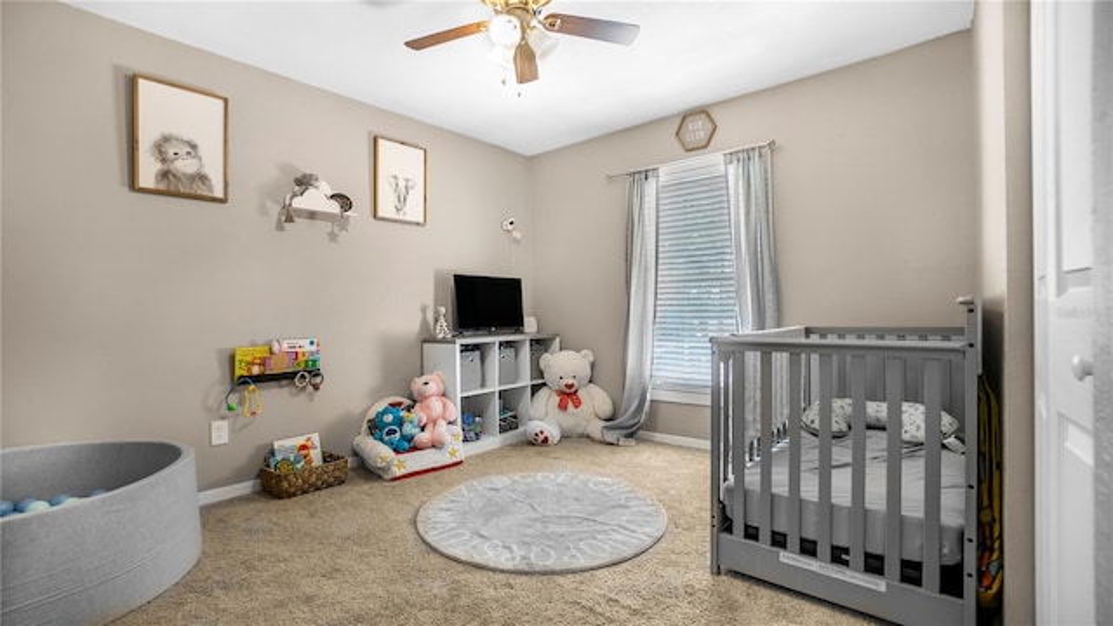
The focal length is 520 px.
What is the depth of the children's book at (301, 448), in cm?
294.7
